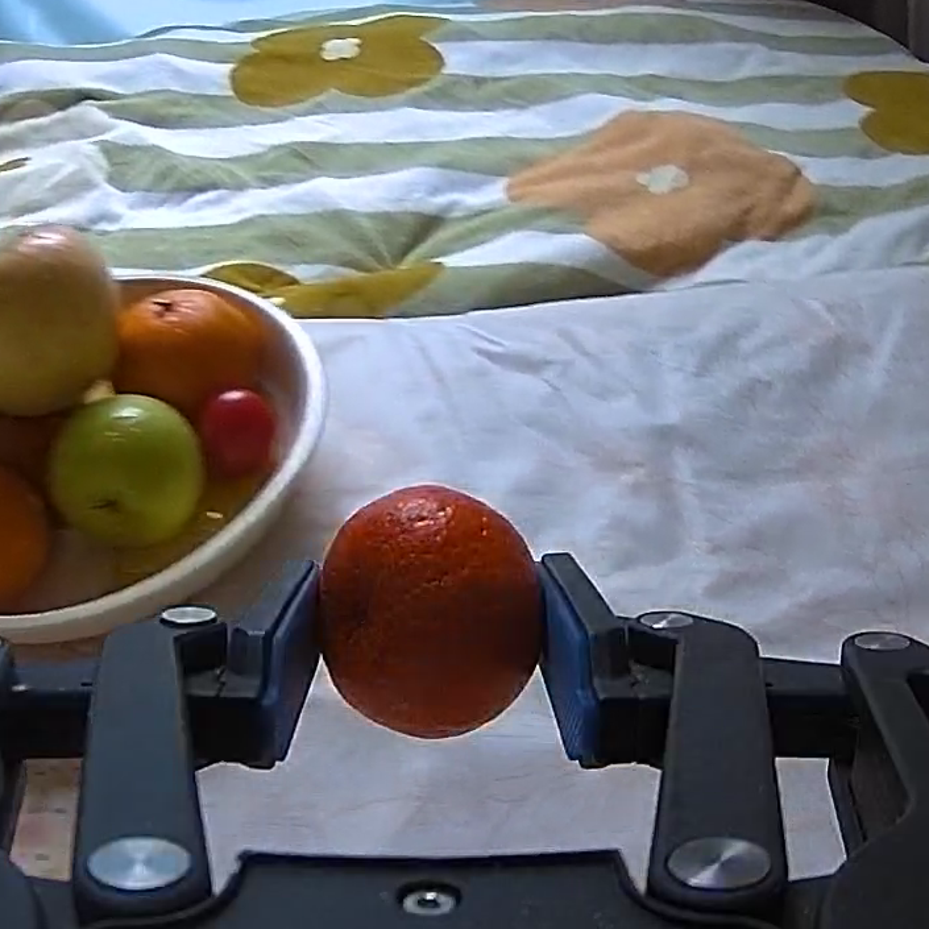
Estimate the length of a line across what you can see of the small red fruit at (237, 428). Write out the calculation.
Actual size ≈ 3.2 cm
Edge pixels: (228, 389), (249, 473)
Size in pixels = √((249 - 228)² + (473 - 389)²) = 87 px
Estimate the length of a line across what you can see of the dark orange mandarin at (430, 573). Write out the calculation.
Actual size ≈ 3.7 cm
Edge pixels: (430, 485), (430, 737)
Size in pixels = 737 - 485 = 252 px
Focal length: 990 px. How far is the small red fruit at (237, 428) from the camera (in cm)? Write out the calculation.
Distance = focal length × actual size / size in pixels = 990 × 3.2 / 87 = 36.4 cm
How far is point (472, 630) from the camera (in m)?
0.132
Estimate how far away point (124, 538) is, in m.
0.321
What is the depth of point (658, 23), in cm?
117.9
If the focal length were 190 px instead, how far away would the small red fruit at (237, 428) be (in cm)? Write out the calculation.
Distance = focal length × actual size / size in pixels = 190 × 3.2 / 87 = 7.0 cm
